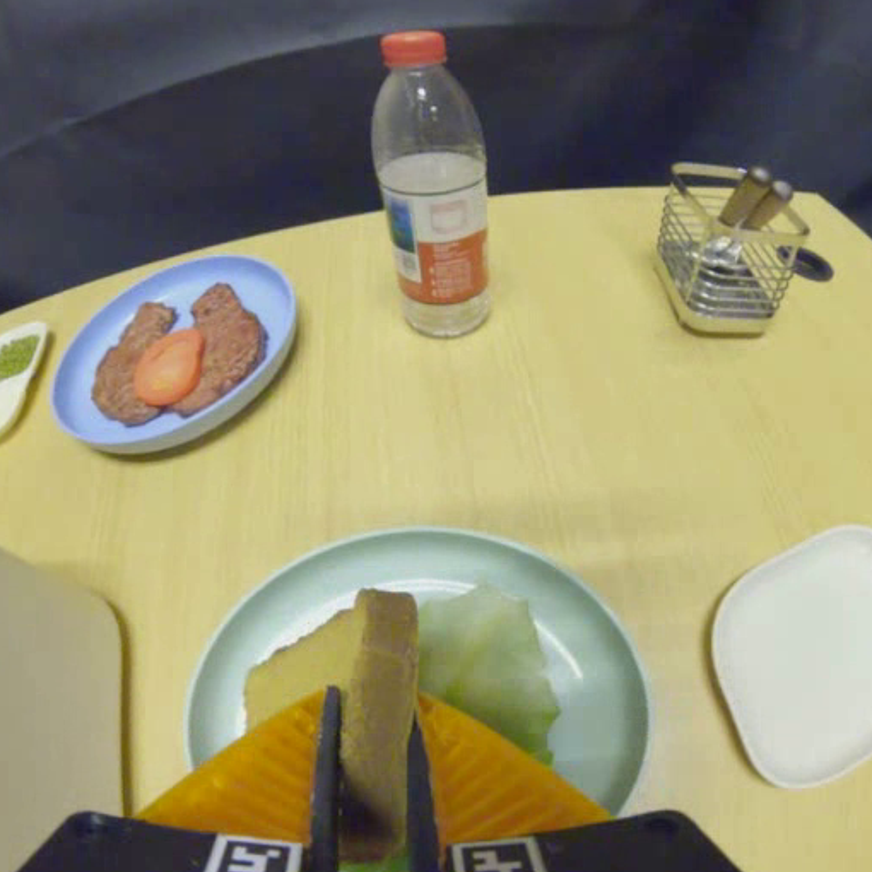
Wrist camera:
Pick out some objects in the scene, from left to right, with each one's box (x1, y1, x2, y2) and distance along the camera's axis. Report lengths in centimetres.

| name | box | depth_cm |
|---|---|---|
| blue plate | [50, 255, 298, 455] | 41.7 |
| brown meat patty | [92, 301, 176, 426] | 37.9 |
| tomato slice | [133, 328, 205, 407] | 36.9 |
| brown meat patty | [171, 282, 267, 415] | 38.8 |
| plastic bottle | [371, 31, 491, 337] | 24.1 |
| metal wire basket | [655, 162, 809, 335] | 31.1 |

